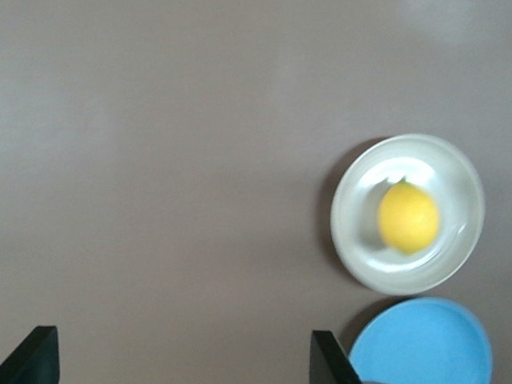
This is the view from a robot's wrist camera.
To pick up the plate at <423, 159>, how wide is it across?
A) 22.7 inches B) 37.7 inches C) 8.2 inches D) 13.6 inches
C)
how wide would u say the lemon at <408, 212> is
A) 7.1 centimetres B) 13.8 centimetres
A)
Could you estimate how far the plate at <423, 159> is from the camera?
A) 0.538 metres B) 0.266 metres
A)
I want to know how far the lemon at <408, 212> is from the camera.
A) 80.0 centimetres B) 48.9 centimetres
B)
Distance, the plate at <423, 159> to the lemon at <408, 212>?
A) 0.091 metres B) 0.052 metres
A)
